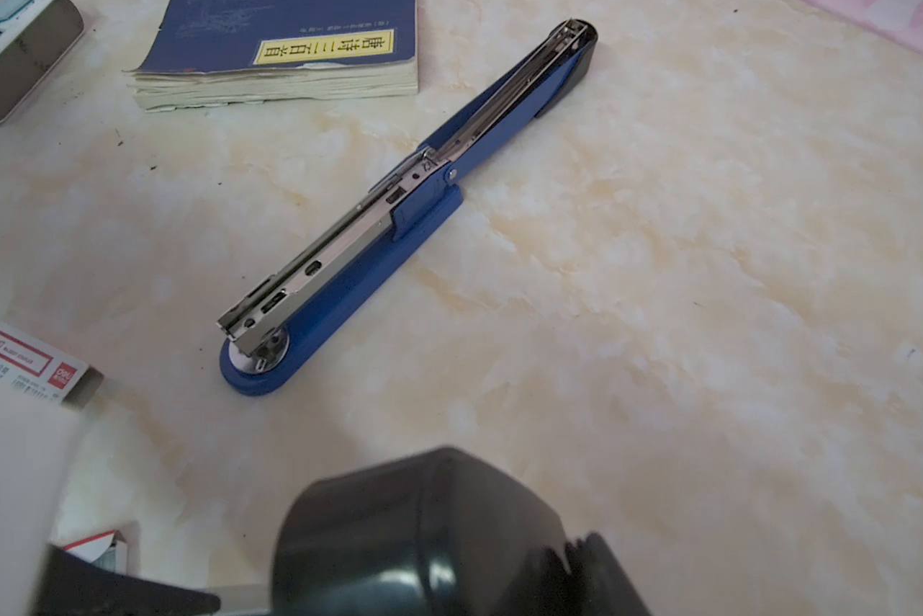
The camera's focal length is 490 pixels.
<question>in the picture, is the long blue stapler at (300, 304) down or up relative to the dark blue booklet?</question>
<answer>down</answer>
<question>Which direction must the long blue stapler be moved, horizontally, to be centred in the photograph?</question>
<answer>right</answer>
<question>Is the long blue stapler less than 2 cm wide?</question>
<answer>Nope.</answer>
